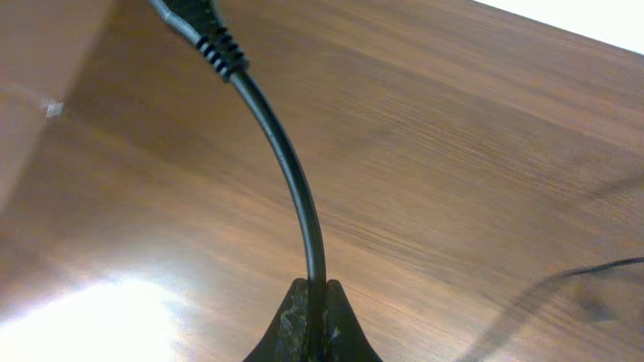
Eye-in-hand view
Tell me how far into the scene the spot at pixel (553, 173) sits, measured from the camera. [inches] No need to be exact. 18 inches.
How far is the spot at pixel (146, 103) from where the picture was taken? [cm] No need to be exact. 53 centimetres.
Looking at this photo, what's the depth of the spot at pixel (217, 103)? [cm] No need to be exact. 52 centimetres.
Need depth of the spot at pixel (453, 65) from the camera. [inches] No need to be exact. 20 inches.
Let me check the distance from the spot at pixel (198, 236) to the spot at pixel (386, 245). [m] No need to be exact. 0.28 metres.
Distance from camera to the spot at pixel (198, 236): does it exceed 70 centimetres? No.
